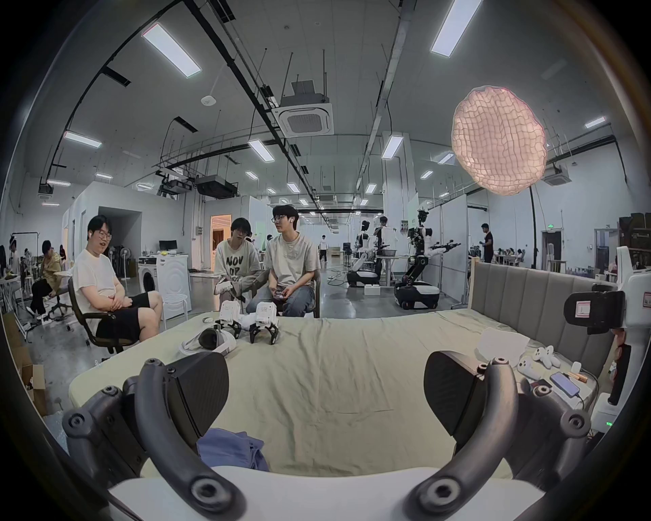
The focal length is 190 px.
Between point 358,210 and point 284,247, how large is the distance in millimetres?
6295

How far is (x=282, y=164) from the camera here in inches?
264.38

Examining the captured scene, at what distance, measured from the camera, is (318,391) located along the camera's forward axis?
20.38 inches

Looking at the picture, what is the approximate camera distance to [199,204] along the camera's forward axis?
651.8 centimetres

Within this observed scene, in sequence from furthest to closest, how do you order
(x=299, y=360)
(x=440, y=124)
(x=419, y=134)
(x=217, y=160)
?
1. (x=217, y=160)
2. (x=419, y=134)
3. (x=440, y=124)
4. (x=299, y=360)

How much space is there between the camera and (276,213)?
1580 mm

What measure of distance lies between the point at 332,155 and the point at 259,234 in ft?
13.816

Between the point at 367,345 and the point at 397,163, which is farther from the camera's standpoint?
the point at 397,163

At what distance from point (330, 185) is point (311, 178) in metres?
0.889

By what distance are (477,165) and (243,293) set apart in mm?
2409

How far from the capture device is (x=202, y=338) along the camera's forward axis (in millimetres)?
701

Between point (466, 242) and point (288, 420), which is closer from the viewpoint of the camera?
point (288, 420)

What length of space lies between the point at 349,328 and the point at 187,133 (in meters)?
7.647

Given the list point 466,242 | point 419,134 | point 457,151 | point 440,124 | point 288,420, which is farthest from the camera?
point 419,134

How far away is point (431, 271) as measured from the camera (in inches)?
149.77

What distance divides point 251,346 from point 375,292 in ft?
10.271

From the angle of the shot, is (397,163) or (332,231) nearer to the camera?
(397,163)

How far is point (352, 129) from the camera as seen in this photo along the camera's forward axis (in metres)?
5.524

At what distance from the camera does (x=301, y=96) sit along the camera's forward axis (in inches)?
99.42

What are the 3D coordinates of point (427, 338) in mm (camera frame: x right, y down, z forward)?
(510, 391, 836)

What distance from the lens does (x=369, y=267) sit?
4752mm

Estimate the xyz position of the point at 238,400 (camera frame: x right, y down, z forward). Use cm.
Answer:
(-26.1, 41.9, 43.9)

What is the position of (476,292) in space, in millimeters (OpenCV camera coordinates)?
(1076, 226, 1091)
